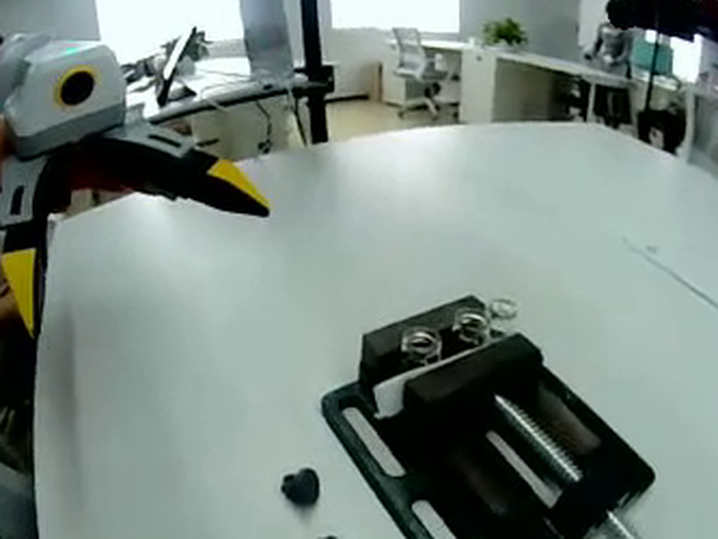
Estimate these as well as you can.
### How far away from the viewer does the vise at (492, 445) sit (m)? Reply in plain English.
The z-distance from the camera to the vise at (492, 445) is 0.204 metres.

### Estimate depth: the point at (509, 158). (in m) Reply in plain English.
The picture puts the point at (509, 158) at a depth of 0.681 metres.

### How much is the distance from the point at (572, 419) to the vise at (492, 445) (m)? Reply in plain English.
The distance of the point at (572, 419) from the vise at (492, 445) is about 0.051 metres.

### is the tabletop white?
yes, it's white

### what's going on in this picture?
a gripper with yellow-tipped fingers is held over a white table with a black vise holding small clear glass pieces, with an office in the background.

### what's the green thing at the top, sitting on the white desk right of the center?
it's a leafy potted plant.

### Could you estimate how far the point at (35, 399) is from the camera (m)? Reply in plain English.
The camera sees the point at (35, 399) at a depth of 0.259 metres.

